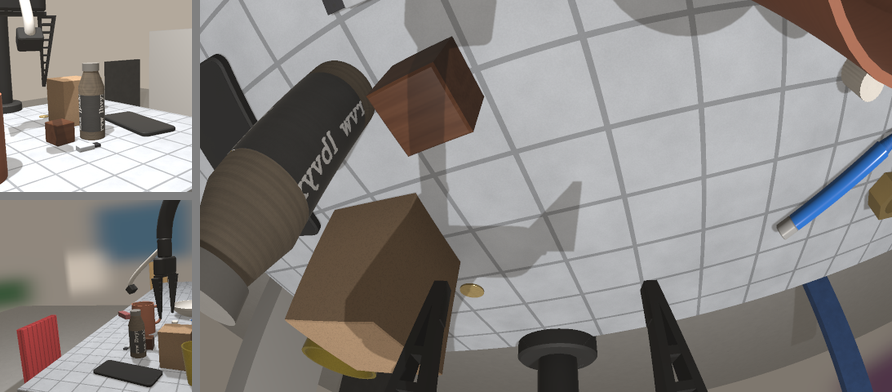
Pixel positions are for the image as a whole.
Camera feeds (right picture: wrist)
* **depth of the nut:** 20.4 centimeters
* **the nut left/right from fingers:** 28.4 centimeters to the right
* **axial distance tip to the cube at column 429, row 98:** 5.8 centimeters
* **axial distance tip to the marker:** 8.2 centimeters
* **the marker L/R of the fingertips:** right
